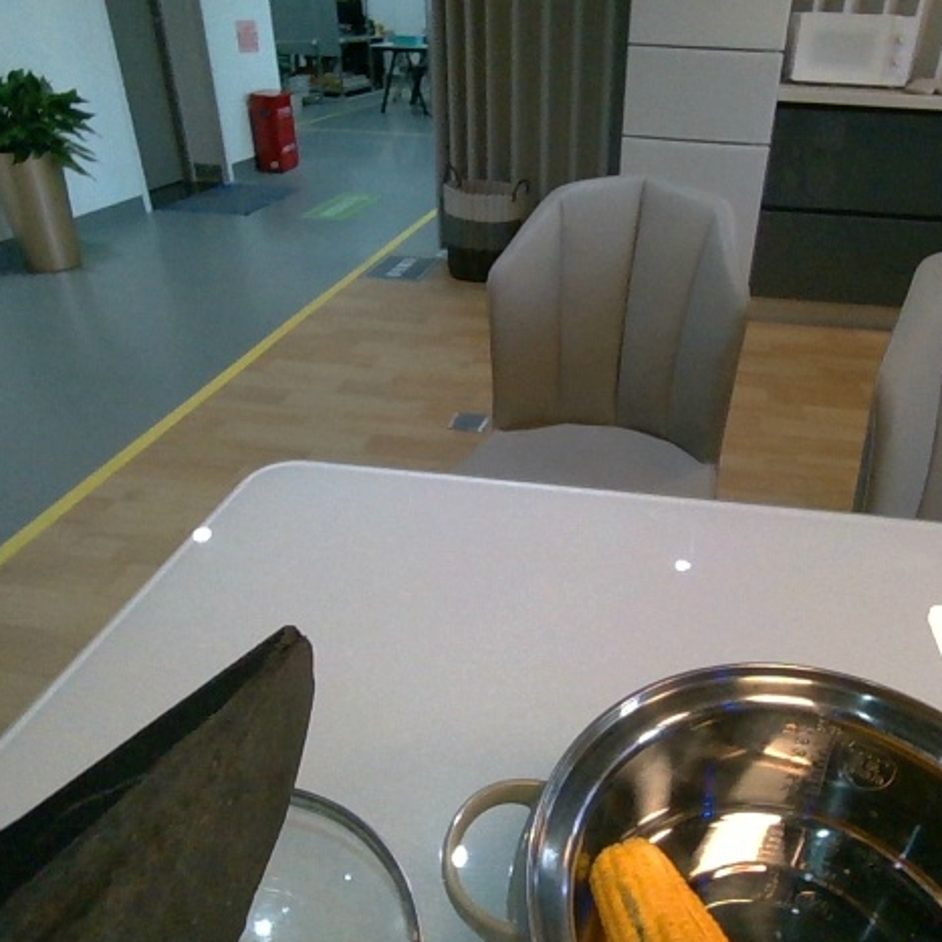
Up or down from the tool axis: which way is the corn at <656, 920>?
down
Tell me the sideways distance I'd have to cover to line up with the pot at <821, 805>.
117 mm to the right
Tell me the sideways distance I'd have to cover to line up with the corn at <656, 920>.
23 mm to the right
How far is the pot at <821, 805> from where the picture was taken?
395 mm
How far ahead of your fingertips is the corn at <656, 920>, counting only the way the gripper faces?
94 mm
